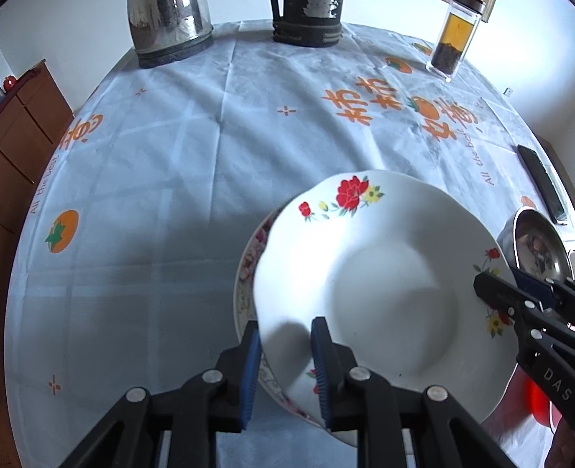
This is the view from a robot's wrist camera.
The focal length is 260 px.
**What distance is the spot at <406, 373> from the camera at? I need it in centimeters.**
Approximately 12.7 centimeters

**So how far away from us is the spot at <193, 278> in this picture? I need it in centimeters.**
Approximately 18.9 centimeters

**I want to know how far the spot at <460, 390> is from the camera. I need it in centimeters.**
Approximately 10.7 centimeters

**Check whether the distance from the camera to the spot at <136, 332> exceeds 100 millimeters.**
Yes

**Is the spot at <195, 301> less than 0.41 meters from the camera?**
Yes

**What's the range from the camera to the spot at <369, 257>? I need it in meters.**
Approximately 0.165 meters

